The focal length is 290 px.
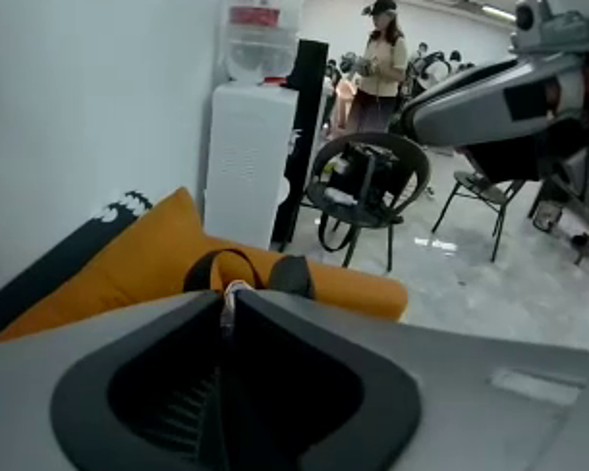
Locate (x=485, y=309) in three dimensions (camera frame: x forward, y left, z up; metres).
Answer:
(1.575, -1.051, -0.447)

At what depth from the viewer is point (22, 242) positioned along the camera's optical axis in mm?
330

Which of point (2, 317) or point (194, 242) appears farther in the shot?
point (194, 242)

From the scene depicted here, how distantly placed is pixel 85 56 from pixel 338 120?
3761mm

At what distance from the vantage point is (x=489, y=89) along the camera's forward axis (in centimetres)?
13.1

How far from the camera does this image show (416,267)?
179.9 centimetres

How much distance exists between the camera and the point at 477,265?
1907 mm

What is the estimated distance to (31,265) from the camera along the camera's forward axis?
35.6 centimetres

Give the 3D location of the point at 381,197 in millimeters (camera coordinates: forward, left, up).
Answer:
(1378, -410, 165)

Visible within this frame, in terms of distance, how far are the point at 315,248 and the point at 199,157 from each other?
41.47 inches

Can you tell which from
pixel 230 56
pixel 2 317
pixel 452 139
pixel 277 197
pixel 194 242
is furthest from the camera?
pixel 277 197

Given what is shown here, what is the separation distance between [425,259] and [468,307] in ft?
1.34

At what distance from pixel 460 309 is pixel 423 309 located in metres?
0.23

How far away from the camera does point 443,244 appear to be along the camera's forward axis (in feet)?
6.72

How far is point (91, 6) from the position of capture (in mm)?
292

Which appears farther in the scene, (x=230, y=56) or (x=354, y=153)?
(x=354, y=153)

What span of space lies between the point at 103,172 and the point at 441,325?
155.3 cm

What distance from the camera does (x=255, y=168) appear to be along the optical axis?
1016 mm

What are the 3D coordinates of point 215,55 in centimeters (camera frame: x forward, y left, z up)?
(87.8, 27.0, 64.3)

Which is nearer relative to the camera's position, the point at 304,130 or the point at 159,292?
the point at 159,292

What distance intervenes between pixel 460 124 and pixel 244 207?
1.01 metres

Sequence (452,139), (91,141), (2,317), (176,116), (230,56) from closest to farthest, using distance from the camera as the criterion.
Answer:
(452,139) → (2,317) → (91,141) → (176,116) → (230,56)

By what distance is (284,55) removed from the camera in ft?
2.73
